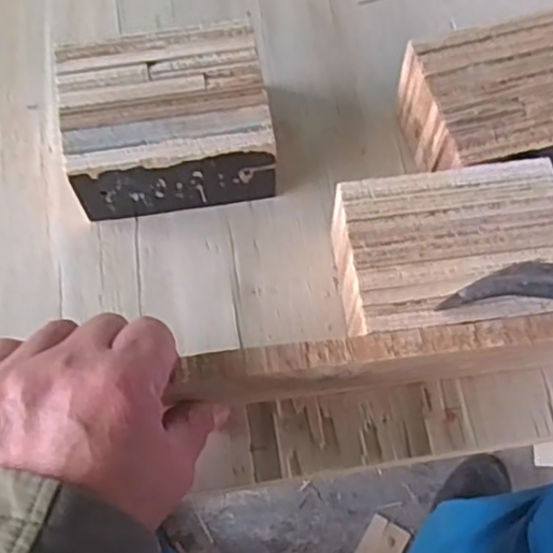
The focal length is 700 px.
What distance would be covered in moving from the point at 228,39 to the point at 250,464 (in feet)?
0.82

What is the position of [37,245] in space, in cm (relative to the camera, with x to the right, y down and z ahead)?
(-15.2, -1.9, 44.7)

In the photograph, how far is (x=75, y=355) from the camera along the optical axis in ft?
1.05

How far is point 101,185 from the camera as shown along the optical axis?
0.42m

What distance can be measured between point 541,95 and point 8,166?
13.28 inches

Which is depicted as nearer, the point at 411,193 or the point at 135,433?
the point at 135,433

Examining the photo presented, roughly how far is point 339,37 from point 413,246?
0.21m

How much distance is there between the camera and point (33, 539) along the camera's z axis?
0.27 m

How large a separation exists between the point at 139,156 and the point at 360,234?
13.2cm

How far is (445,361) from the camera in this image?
365 millimetres

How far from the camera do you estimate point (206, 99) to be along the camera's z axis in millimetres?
414

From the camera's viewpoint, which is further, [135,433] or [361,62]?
[361,62]

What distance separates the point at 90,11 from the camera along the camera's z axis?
52.1cm

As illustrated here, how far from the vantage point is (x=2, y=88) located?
0.50 m

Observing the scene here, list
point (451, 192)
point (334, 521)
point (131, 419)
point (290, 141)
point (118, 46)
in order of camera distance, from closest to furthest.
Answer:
1. point (131, 419)
2. point (451, 192)
3. point (118, 46)
4. point (290, 141)
5. point (334, 521)

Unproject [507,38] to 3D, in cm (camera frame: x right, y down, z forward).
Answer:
(13.8, -14.1, 43.0)

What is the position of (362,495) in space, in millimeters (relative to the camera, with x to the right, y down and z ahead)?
(126, 321, 1002)

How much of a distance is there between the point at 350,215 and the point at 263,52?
18.1 centimetres

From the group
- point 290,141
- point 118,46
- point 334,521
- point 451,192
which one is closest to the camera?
point 451,192

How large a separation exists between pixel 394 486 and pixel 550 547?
17.64 inches

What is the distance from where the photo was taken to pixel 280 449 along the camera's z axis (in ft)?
1.28

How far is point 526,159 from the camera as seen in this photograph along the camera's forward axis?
1.297ft

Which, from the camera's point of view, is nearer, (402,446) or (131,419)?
(131,419)
